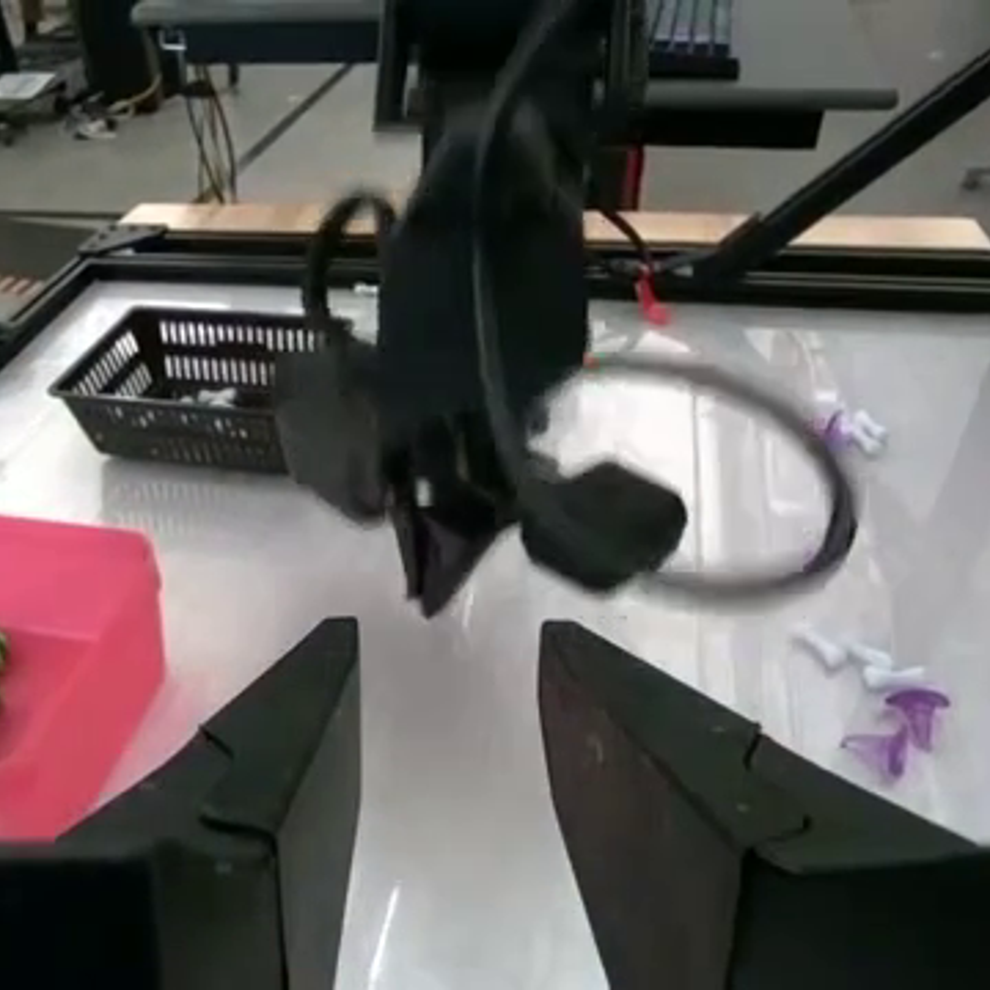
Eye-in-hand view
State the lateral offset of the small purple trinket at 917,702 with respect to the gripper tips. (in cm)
21.4 to the right
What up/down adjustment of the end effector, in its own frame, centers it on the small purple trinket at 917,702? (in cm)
14.6 down
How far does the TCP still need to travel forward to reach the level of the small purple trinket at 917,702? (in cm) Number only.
21.8
